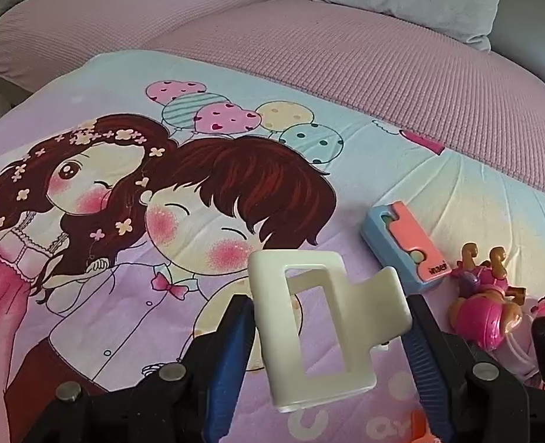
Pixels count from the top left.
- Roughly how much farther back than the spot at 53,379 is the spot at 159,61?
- 255 millimeters
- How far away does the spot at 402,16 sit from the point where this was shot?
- 631 millimeters
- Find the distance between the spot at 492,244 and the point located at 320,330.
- 165 millimeters
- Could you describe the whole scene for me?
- A pastel fabric printed with cartoon children and balloons is spread out, with pink ribbed material behind it. My black gripper fingers are on either side of a cream plastic object in the foreground. A blue-and-pink block and some shiny pink-red objects lie to the right.
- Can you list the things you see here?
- Cream plastic object, blue-and-pink block, shiny pink-red objects, cartoon-print fabric, pink ribbed fabric, black gripper
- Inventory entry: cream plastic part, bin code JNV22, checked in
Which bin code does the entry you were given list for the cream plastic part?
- JNV22
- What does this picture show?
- It shows my black gripper at a cream plastic object with openings in it, above a fabric printed with cartoon children.
